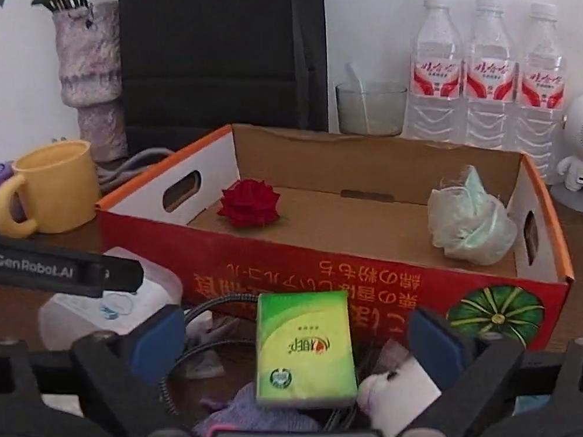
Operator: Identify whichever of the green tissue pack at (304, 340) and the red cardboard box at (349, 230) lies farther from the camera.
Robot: The more distant is the red cardboard box.
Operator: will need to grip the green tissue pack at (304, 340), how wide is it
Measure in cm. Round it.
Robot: I'd estimate 5 centimeters.
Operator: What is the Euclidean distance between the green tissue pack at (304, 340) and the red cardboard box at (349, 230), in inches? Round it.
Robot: Looks like 8 inches.
